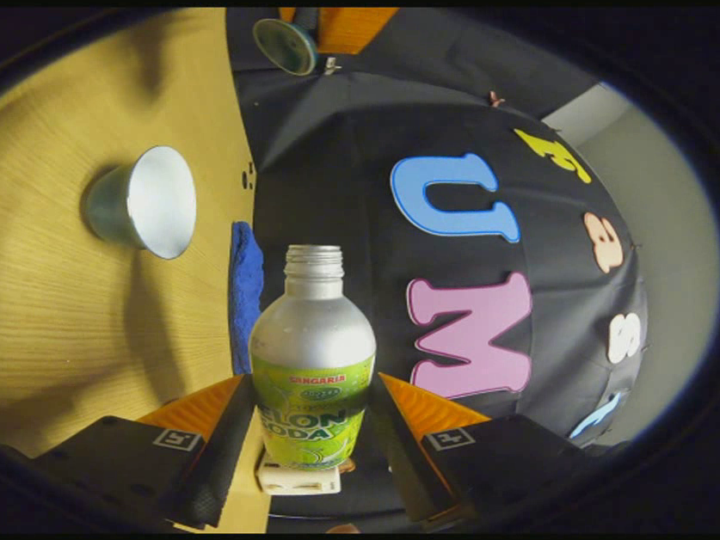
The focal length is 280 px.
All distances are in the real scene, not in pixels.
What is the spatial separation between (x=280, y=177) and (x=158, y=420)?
0.622 metres

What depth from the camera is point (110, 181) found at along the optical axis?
0.267ft

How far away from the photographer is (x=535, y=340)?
1.825ft

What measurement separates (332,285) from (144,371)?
0.500ft

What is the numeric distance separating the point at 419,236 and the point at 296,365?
21.39 inches

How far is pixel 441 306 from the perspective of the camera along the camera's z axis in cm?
56.7

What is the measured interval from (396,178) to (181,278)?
515mm

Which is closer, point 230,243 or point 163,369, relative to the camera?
point 163,369

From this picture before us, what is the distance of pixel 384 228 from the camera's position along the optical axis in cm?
60.3

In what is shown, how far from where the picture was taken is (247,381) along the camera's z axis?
119mm

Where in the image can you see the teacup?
[146, 202]

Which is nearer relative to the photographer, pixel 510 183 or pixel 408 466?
pixel 408 466

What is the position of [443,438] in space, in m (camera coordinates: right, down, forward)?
(0.031, 0.061, 0.071)

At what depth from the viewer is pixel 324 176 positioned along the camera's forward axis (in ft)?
1.968

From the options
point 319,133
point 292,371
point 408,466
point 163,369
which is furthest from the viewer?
point 319,133

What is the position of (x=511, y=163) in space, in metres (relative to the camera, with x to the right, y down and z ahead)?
(0.403, -0.305, 0.574)

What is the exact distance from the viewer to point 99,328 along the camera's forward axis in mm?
92

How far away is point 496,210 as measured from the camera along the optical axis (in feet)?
1.997
